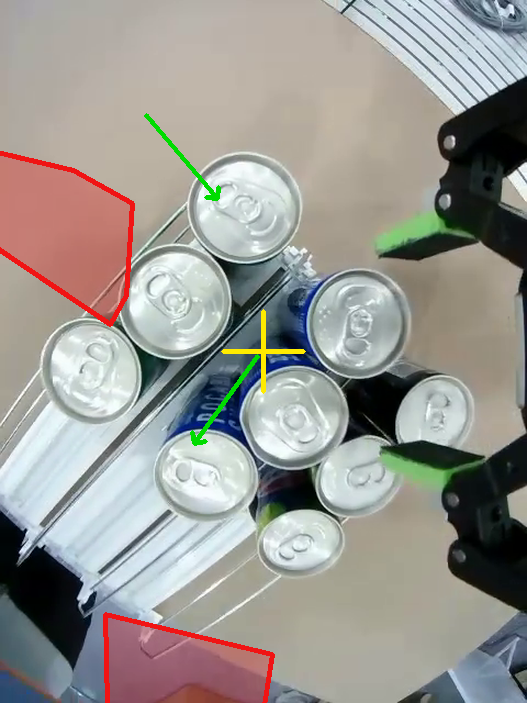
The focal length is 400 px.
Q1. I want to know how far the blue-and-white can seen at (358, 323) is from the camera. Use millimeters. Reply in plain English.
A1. 181 millimeters, roughly.

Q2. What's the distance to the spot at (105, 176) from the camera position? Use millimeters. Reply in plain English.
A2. It's roughly 293 millimeters from the lens.

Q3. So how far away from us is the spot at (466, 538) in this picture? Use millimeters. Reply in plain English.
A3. 90 millimeters.

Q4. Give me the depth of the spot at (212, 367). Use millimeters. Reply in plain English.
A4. Approximately 317 millimeters.

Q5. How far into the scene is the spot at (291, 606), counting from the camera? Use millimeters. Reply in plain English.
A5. About 364 millimeters.

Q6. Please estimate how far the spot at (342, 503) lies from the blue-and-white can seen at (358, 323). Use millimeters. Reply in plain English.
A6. The distance is about 106 millimeters.

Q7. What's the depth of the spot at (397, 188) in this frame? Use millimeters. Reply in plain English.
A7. Approximately 315 millimeters.

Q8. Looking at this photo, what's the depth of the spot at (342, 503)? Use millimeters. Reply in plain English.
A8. 214 millimeters, roughly.

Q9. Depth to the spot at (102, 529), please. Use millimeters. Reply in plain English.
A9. Its depth is about 326 millimeters.

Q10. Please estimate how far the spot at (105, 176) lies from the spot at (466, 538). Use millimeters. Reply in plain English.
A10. Around 341 millimeters, point to point.

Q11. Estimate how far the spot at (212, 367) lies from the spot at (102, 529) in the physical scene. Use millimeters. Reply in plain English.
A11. They're about 193 millimeters apart.

